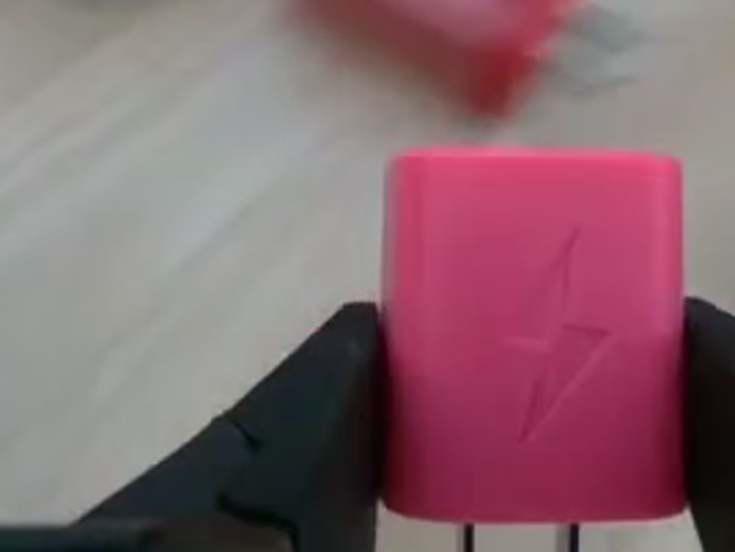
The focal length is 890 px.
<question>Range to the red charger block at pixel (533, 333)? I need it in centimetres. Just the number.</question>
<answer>9.0</answer>
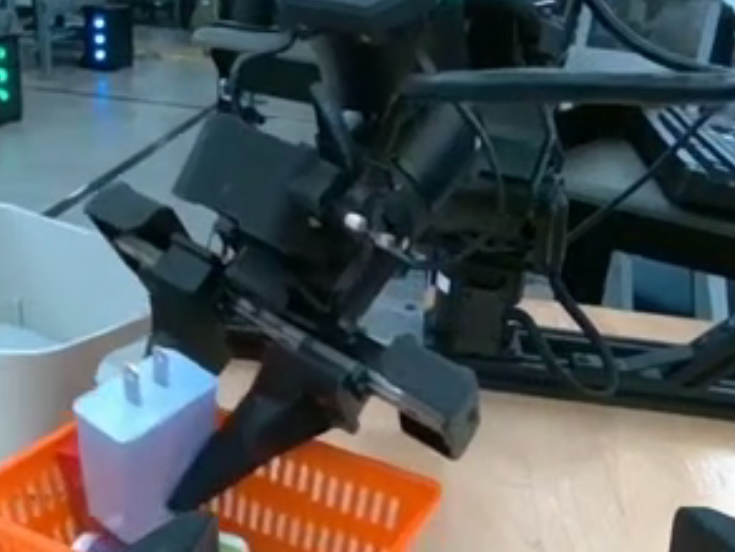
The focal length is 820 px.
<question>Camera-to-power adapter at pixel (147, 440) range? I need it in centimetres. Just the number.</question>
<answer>27.4</answer>
